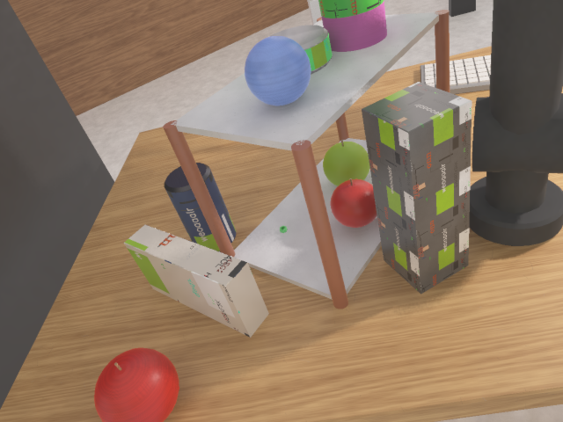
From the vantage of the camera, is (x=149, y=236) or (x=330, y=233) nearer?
(x=330, y=233)

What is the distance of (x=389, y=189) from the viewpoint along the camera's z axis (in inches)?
17.43

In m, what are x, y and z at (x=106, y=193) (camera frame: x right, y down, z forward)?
(-0.443, -0.044, 1.106)

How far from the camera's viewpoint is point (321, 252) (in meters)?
0.451

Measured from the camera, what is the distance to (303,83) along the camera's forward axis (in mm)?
423

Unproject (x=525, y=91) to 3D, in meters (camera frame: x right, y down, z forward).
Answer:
(0.226, -0.110, 0.403)

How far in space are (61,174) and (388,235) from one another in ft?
2.457

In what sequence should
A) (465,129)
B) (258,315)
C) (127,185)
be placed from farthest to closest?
(127,185) > (258,315) > (465,129)

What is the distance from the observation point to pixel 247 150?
0.852 m

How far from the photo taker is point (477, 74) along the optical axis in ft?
2.732

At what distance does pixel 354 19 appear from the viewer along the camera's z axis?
501 millimetres

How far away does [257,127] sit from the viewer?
0.427 m

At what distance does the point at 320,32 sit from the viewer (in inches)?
19.58

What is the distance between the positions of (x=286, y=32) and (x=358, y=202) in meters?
0.228

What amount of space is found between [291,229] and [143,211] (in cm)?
30.0

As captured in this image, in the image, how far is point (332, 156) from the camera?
2.078ft

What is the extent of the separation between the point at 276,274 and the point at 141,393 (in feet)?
0.718

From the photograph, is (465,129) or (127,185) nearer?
(465,129)

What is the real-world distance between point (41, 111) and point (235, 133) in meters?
0.682

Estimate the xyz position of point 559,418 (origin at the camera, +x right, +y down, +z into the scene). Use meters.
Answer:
(0.638, 0.479, 1.002)

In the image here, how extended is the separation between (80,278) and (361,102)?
24.22 inches

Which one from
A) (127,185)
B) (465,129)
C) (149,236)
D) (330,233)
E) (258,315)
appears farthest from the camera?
(127,185)
